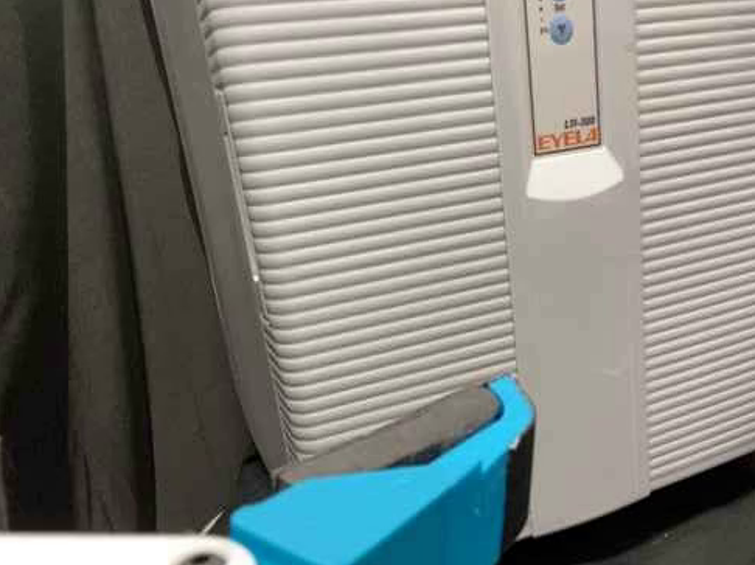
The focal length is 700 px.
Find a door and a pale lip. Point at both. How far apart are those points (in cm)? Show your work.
Door: at (387, 179), depth: about 30.5 cm
Pale lip: at (572, 179), depth: about 33.6 cm
Offset in the image plane: about 8.8 cm
Depth offset = 33.6 - 30.5 = 3.1 cm
Distance = sqrt(offset in the image plane^2 + depth offset^2) = sqrt(8.8^2 + 3.1^2) = 9.3 cm
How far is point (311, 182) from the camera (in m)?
0.29
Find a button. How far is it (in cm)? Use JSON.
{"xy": [560, 31], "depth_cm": 32.0}
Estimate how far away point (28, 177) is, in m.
0.53
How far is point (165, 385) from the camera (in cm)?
56.0
